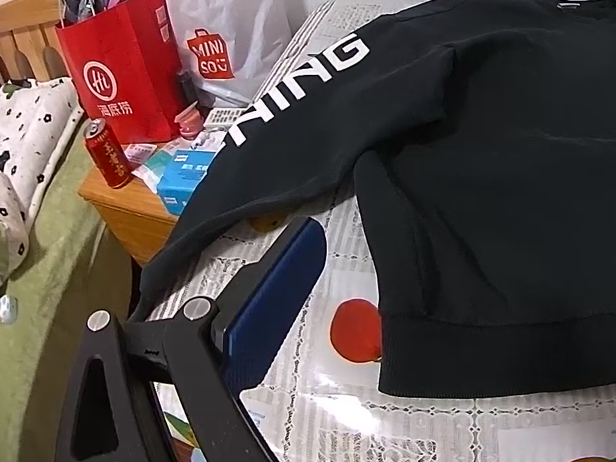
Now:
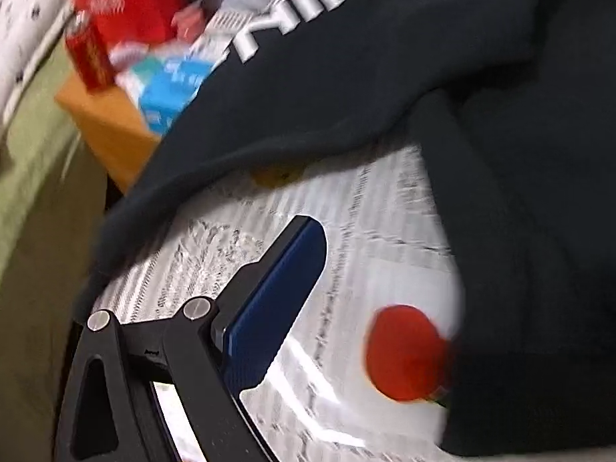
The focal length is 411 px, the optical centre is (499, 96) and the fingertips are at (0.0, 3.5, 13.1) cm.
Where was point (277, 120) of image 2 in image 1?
[265, 185]
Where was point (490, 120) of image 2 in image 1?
[414, 167]
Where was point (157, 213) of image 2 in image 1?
[186, 256]
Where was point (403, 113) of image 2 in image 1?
[350, 169]
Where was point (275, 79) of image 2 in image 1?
[260, 156]
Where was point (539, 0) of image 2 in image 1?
[452, 69]
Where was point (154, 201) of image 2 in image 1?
[183, 246]
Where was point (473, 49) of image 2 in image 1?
[396, 116]
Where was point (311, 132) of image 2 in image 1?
[289, 190]
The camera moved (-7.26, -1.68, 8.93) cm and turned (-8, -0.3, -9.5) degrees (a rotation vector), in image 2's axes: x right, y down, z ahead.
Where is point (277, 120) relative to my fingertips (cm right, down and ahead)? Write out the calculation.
In image 1: (265, 185)
Lens distortion: too large to triangulate
Depth by eye ≈ 24.6 cm
Right of the camera ≈ -14.9 cm
Down from the camera ≈ 1.6 cm
From the fingertips = (right, down, depth) - fingertips = (-14.9, 1.6, 24.6) - (0.0, 3.5, 13.1) = (-14.9, -1.9, 11.5) cm
Between the fingers? no
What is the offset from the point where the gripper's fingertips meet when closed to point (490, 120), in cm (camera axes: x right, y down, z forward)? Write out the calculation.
In image 1: (414, 167)
Lens distortion: small
With the camera's turn undone = (414, 167) rotated by (8, 0.3, 9.5) degrees = (412, 95)
Shift in x = 412 - 490 = -78 px
Pixels from centre = 412 - 499 = -87 px
Depth = (focal length × move right - pixels from centre × move ahead) / shift = (411 × (-7.26) - (-87) × 8.93) / (-78) = (-2983.86 - (-776.91)) / (-78) = -2206.95 / (-78) = 28.3 cm
Right of the camera = (x - centre x) × depth / focal length = (490 - 499) × 28.3 / 411 = -0.6 cm
Down from the camera = (y - centre y) × depth / focal length = (120 - 96) × 28.3 / 411 = 1.7 cm
From the fingertips = (right, down, depth) - fingertips = (-0.6, 1.7, 28.3) - (0.0, 3.5, 13.1) = (-0.6, -1.8, 15.2) cm
Between the fingers? no
